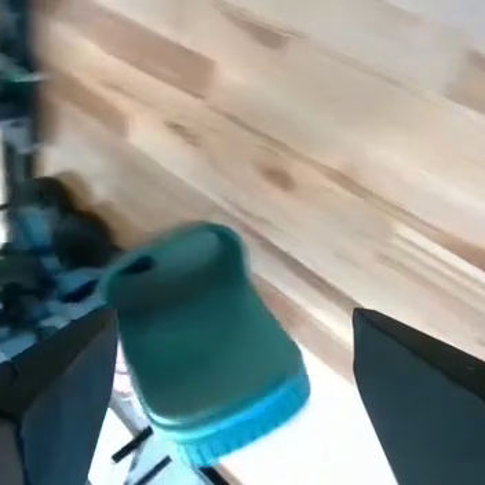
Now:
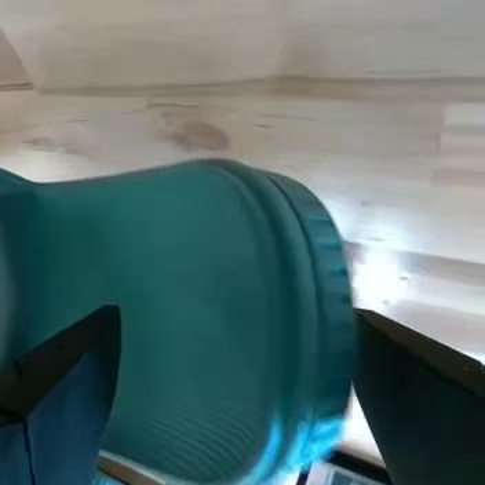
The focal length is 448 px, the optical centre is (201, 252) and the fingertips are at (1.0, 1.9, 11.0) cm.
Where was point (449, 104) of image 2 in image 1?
[401, 223]
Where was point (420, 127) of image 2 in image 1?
[384, 227]
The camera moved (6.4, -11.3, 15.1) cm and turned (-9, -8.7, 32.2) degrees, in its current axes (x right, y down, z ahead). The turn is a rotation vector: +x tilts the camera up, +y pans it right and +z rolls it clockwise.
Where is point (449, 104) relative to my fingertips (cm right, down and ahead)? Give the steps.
Match in image 1: (401, 223)
Lens distortion: small
Without the rotation = (401, 223) rotated by (9, 8.7, -32.2) degrees = (422, 13)
Disparity in y = 13 - 104 = -91 px
Pixels from centre = 13 - 252 = -239 px
Depth = (focal length * move down - pixels from centre * move ahead) / disparity = (448 * (-11.3) - (-239) * 15.1) / (-91) = (-5062.4 - (-3608.9)) / (-91) = -1453.5 / (-91) = 16.0 cm
Right of the camera = (x - centre x) * depth / focal length = (449 - 201) * 16.0 / 448 = 8.9 cm
Down from the camera = (y - centre y) * depth / focal length = (104 - 252) * 16.0 / 448 = -5.3 cm
Offset = (right, down, depth) - fingertips = (8.9, -5.3, 16.0) - (1.0, 1.9, 11.0) = (7.9, -7.2, 5.0) cm
Between the fingers? no
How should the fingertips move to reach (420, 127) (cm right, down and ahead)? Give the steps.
Match in image 1: (384, 227)
Lens distortion: small
Without the rotation = (384, 227) rotated by (9, 8.7, -32.2) degrees = (407, 28)
Disparity in y = 28 - 127 = -99 px
Pixels from centre = 28 - 252 = -224 px
Depth = (focal length * move down - pixels from centre * move ahead) / disparity = (448 * (-11.3) - (-224) * 15.1) / (-99) = (-5062.4 - (-3382.4)) / (-99) = -1680 / (-99) = 17.0 cm
Right of the camera = (x - centre x) * depth / focal length = (420 - 201) * 17.0 / 448 = 8.3 cm
Down from the camera = (y - centre y) * depth / focal length = (127 - 252) * 17.0 / 448 = -4.7 cm
Offset = (right, down, depth) - fingertips = (8.3, -4.7, 17.0) - (1.0, 1.9, 11.0) = (7.3, -6.6, 6.0) cm
Between the fingers? no
